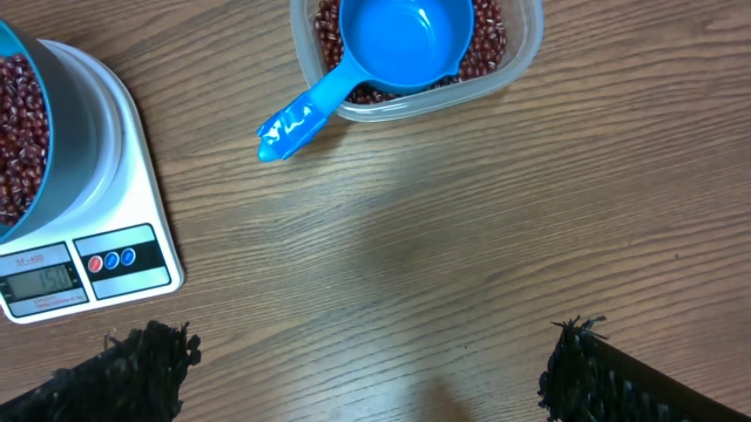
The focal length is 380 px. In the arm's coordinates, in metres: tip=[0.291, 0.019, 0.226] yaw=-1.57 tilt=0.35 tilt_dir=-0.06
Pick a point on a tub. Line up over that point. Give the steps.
Tub: pixel (523, 53)
Spot straight below the gripper: (367, 227)
Gap right in the image ≈ 0.101 m
Gap up in the image ≈ 0.124 m
Image right, in the arm's axes = (cos(yaw), sin(yaw)) = (cos(-1.57), sin(-1.57)) = (0.001, -1.000)
Image up, in the arm's axes = (-sin(yaw), cos(yaw)) = (1.000, 0.001)
Move = gap right × image right + gap up × image up = 0.101 × (0.001, -1.000) + 0.124 × (1.000, 0.001) = (0.124, -0.101) m
Target = tip + move = (0.291, 0.019) + (0.124, -0.101) = (0.415, -0.082) m
Distance to move = √(0.124² + (-0.101)²) = 0.160 m
Lined up before moving (within 0.02 m)? 0.160 ≥ 0.02, so no
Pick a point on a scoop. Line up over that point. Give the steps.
Scoop: pixel (404, 34)
Spot straight below the gripper: (367, 227)
Gap right in the image ≈ 0.026 m
Gap up in the image ≈ 0.145 m
Image right, in the arm's axes = (cos(yaw), sin(yaw)) = (cos(-1.57), sin(-1.57)) = (0.001, -1.000)
Image up, in the arm's axes = (-sin(yaw), cos(yaw)) = (1.000, 0.001)
Move = gap right × image right + gap up × image up = 0.026 × (0.001, -1.000) + 0.145 × (1.000, 0.001) = (0.145, -0.026) m
Target = tip + move = (0.291, 0.019) + (0.145, -0.026) = (0.436, -0.007) m
Distance to move = √(0.145² + (-0.026)²) = 0.147 m
Lined up before moving (within 0.02 m)? 0.147 ≥ 0.02, so no
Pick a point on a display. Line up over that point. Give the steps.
Display: pixel (42, 285)
Spot straight below the gripper: (367, 227)
Gap right in the image ≈ -0.271 m
Gap up in the image ≈ -0.048 m
Image right, in the arm's axes = (cos(yaw), sin(yaw)) = (cos(-1.57), sin(-1.57)) = (0.001, -1.000)
Image up, in the arm's axes = (-sin(yaw), cos(yaw)) = (1.000, 0.001)
Move = gap right × image right + gap up × image up = -0.271 × (0.001, -1.000) + (-0.048) × (1.000, 0.001) = (-0.048, 0.271) m
Target = tip + move = (0.291, 0.019) + (-0.048, 0.271) = (0.243, 0.290) m
Distance to move = √((-0.048)² + 0.271²) = 0.275 m
Lined up before moving (within 0.02 m)? 0.275 ≥ 0.02, so no
